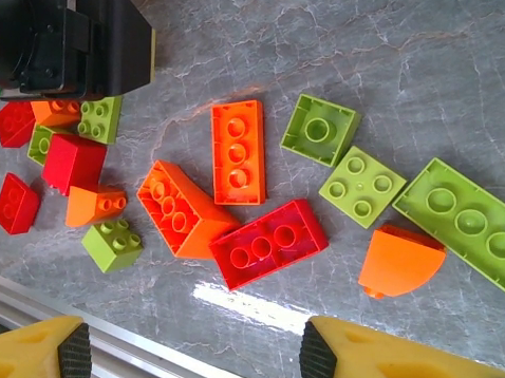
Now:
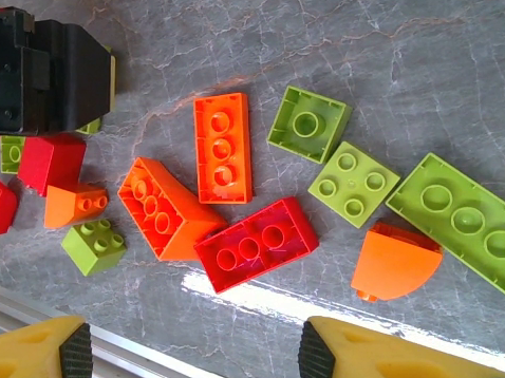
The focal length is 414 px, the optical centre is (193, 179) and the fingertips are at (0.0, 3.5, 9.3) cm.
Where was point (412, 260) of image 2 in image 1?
[417, 259]
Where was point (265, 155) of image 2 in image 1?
[278, 160]
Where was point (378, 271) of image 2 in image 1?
[385, 270]
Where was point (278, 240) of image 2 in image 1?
[289, 239]
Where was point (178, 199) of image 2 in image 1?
[194, 199]
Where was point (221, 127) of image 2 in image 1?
[237, 132]
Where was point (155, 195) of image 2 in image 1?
[173, 196]
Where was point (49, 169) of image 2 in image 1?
[72, 170]
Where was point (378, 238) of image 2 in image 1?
[385, 237]
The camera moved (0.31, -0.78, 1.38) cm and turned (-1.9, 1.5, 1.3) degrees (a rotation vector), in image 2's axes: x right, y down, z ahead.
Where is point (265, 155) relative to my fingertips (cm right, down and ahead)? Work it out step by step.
Same point in image 1: (278, 160)
Lens distortion: small, but the point shifts too little to triangulate reliably
Depth ≈ 24.4 cm
Right of the camera = (x - centre x) × depth / focal length = (265 - 193) × 24.4 / 414 = 4.2 cm
Down from the camera = (y - centre y) × depth / focal length = (155 - 179) × 24.4 / 414 = -1.4 cm
Offset = (right, down, depth) - fingertips = (4.2, -1.4, 24.4) - (0.0, 3.5, 9.3) = (4.2, -4.9, 15.1) cm
Between the fingers? no
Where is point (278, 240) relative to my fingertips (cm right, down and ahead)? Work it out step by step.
Same point in image 1: (289, 239)
Lens distortion: small
With the camera's turn undone = (289, 239) rotated by (1.9, -1.5, -1.3) degrees = (278, 223)
Parallax in y = 223 - 240 = -17 px
Pixels from centre = 223 - 179 = 44 px
Depth = (focal length × move down - pixels from centre × move ahead) / parallax = (414 × (-0.78) - 44 × 1.38) / (-17) = (-322.92 - 60.72) / (-17) = -383.64 / (-17) = 22.6 cm
Right of the camera = (x - centre x) × depth / focal length = (278 - 193) × 22.6 / 414 = 4.6 cm
Down from the camera = (y - centre y) × depth / focal length = (240 - 179) × 22.6 / 414 = 3.3 cm
Offset = (right, down, depth) - fingertips = (4.6, 3.3, 22.6) - (0.0, 3.5, 9.3) = (4.6, -0.2, 13.3) cm
Between the fingers? no
